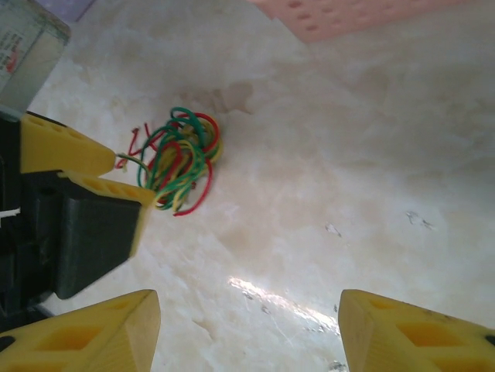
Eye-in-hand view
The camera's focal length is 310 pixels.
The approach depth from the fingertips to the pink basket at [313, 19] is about 13.6 cm.
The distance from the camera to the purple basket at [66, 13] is 33.8 cm.
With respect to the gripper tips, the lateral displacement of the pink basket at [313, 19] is 3.9 cm to the right.
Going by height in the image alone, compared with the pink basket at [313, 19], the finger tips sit lower.
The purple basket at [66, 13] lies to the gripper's left.
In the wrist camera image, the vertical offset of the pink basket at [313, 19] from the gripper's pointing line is 8.5 cm up.
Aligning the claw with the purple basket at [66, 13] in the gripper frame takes 20.3 cm to the left and 10.3 cm up.
